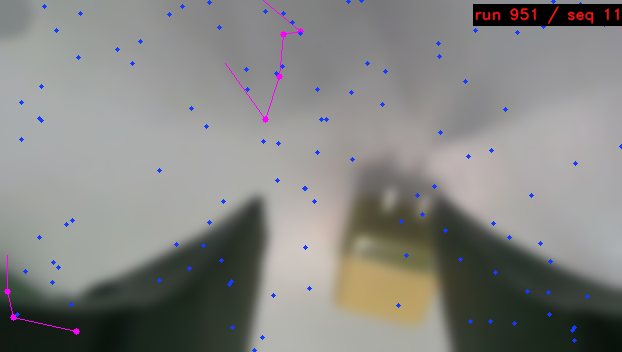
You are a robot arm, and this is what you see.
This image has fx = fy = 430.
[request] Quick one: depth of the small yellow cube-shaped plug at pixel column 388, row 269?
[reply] 16.8 cm.
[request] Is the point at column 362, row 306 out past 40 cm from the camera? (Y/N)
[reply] N.
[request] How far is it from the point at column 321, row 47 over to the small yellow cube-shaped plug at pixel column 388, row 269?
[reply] 9.0 cm.
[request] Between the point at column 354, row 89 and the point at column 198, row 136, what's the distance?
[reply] 7.3 cm.
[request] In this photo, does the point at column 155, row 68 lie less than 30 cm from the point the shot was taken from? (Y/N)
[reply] Y.
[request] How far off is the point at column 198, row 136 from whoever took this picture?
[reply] 19.0 cm.
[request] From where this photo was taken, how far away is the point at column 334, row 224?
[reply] 19.6 cm.
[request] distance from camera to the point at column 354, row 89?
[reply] 16.4 cm.
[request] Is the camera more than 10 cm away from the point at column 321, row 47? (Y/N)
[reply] Y.
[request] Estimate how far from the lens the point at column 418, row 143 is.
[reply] 16.8 cm.
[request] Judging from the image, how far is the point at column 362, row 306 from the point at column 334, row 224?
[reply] 3.8 cm.
